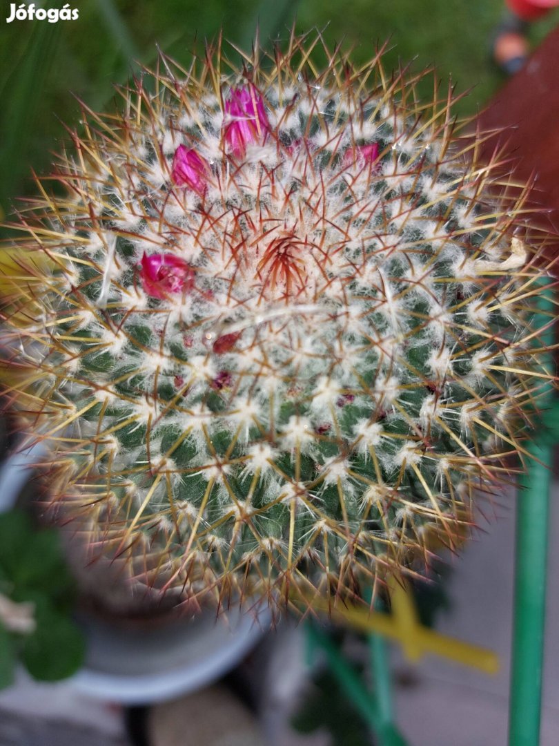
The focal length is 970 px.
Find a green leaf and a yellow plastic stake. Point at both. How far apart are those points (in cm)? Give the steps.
Green leaf: pixel (53, 646), depth: about 44.8 cm
Yellow plastic stake: pixel (410, 630), depth: about 45.8 cm
Offset across the image: about 16.7 cm
Depth offset = 45.8 - 44.8 = 1.0 cm
Distance = sqrt(offset across the image^2 + depth offset^2) = sqrt(16.7^2 + 1.0^2) = 16.7 cm
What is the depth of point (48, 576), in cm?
45.9
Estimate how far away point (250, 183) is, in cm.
31.9
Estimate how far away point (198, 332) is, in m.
0.31
